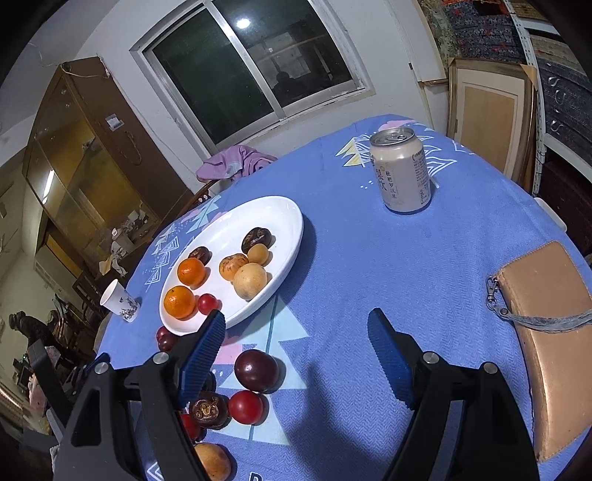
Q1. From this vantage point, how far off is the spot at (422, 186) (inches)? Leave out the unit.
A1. 8.6

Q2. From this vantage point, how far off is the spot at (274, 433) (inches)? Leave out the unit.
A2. 5.7

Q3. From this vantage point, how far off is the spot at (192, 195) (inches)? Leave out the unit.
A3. 57.8

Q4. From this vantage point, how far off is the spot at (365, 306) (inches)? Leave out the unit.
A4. 7.7

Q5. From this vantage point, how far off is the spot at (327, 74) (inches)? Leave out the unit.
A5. 42.1

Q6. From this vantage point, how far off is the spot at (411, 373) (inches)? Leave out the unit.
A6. 2.6

